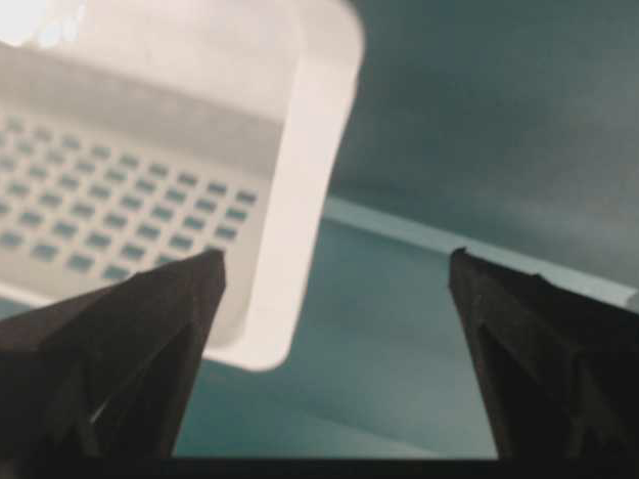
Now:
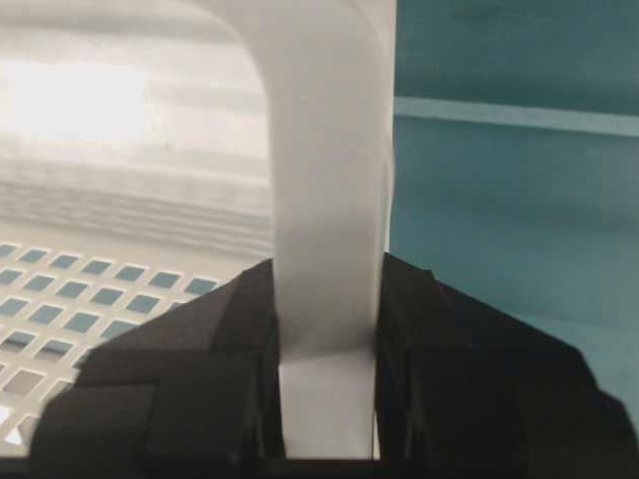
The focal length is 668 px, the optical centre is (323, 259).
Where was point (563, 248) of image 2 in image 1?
[411, 366]
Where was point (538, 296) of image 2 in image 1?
[376, 409]
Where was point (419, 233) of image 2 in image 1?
hidden
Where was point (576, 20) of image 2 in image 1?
[463, 130]
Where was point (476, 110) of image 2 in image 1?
[334, 204]
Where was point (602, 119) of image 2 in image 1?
[475, 244]
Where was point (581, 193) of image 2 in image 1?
[439, 316]
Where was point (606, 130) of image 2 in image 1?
[478, 256]
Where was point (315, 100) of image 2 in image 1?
moved
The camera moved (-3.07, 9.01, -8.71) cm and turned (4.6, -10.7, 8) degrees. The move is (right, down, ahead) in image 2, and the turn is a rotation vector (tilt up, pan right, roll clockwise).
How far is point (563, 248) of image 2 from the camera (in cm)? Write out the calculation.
In image 1: (411, 366)
Lens distortion: small
Corrected for the turn = (411, 366) rotated by (-4.6, 10.7, -8) degrees = (564, 405)
Shift in y = 405 − 248 = 157 px
Pixels from centre = 405 − 259 = 146 px
Depth = (focal length × move down − pixels from centre × move ahead) ÷ shift = (668 × 9.01 − 146 × (-8.71)) ÷ 157 = (6018.68 − (-1271.66)) ÷ 157 = 7290.34 ÷ 157 = 46.4 cm
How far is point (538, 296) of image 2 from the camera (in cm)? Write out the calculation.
In image 1: (376, 409)
Lens distortion: small
Corrected for the turn = (376, 409) rotated by (-4.6, 10.7, -8) degrees = (533, 455)
Shift in y = 455 − 296 = 159 px
Pixels from centre = 455 − 259 = 196 px
Depth = (focal length × move down − pixels from centre × move ahead) ÷ shift = (668 × 9.01 − 196 × (-8.71)) ÷ 159 = (6018.68 − (-1707.16)) ÷ 159 = 7725.84 ÷ 159 = 48.6 cm
